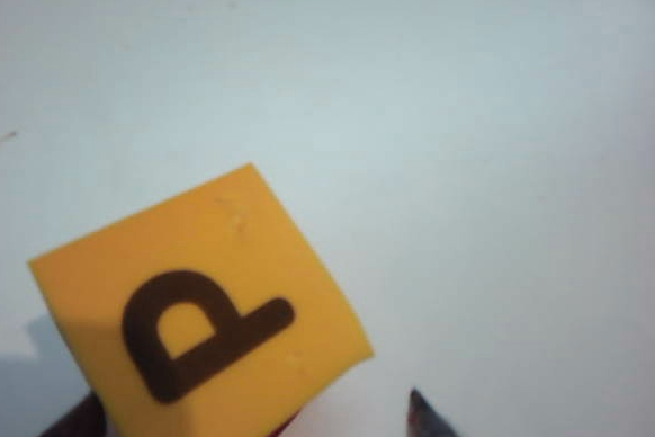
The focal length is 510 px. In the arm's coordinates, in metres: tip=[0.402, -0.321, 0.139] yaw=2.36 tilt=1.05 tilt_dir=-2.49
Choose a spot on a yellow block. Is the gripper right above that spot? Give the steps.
Yellow block: pixel (200, 314)
Going straight down, the gripper lands at: (254, 411)
Gap right in the picture ~ -0.012 m
Gap up in the picture ~ 0.018 m
Picture right, in the arm's axes = (cos(yaw), sin(yaw)) = (cos(2.36), sin(2.36)) = (-0.710, 0.704)
Picture up, in the arm's axes = (-sin(yaw), cos(yaw)) = (-0.704, -0.710)
Move = gap right * picture right + gap up * picture up = -0.012 * (-0.710, 0.704) + 0.018 * (-0.704, -0.710) = (-0.004, -0.021) m
New position = tip + move = (0.402, -0.321) + (-0.004, -0.021) = (0.398, -0.342) m
Length of the move = sqrt((-0.004)**2 + (-0.021)**2) = 0.021 m
Lined up (within 0.02 m)? 0.021 >= 0.02, so no
